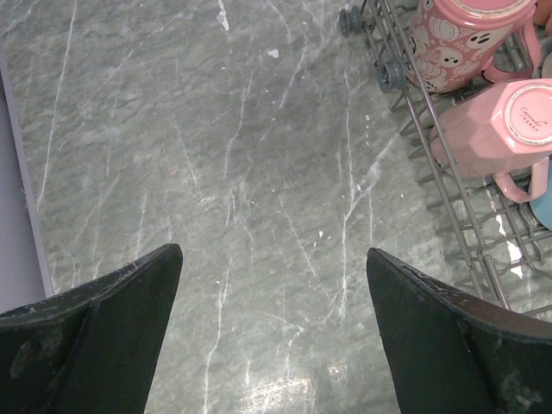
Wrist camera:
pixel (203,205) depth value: 38.6cm
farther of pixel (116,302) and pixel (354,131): pixel (354,131)
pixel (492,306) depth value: 8.2cm
